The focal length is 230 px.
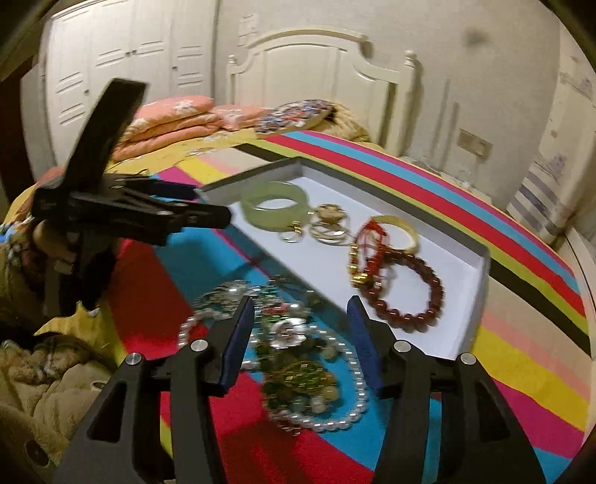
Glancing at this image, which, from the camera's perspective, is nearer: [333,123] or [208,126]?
[333,123]

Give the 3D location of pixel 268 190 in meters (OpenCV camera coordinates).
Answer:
(-0.039, -0.071, 0.281)

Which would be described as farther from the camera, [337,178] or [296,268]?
[337,178]

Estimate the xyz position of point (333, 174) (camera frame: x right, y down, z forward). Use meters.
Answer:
(0.047, -0.100, 0.303)

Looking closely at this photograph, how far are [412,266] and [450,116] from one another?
1036 millimetres

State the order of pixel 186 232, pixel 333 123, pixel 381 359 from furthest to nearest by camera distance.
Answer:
pixel 333 123 → pixel 186 232 → pixel 381 359

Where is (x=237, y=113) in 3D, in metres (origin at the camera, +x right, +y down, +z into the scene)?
(-0.403, -0.870, 1.280)

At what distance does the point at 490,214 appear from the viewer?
12.89 inches

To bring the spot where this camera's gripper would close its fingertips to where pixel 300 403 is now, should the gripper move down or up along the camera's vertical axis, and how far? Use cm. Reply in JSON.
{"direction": "down", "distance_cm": 5.1}

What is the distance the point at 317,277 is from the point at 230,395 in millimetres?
116

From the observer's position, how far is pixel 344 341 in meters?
0.15

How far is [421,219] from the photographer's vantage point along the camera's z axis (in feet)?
0.79

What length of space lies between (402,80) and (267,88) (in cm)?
99.1

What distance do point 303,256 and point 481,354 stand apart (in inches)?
7.41

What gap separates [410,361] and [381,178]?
36.3 cm

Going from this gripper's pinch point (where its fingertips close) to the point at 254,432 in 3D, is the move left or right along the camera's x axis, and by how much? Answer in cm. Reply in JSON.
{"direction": "left", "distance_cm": 2.7}

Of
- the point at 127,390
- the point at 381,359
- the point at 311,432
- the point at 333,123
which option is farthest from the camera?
the point at 333,123

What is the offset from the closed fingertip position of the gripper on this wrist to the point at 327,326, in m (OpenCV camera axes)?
(0.019, 0.020, 0.029)

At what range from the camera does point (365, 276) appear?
0.579ft

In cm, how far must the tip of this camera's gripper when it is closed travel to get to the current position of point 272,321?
2.3

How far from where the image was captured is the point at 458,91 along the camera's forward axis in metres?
0.68

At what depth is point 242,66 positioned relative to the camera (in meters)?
1.41

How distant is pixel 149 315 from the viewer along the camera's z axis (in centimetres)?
15.0

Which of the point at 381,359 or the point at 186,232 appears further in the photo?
the point at 186,232

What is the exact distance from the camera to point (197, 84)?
1.72m

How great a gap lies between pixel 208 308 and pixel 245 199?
134 mm

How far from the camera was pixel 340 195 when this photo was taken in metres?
0.30
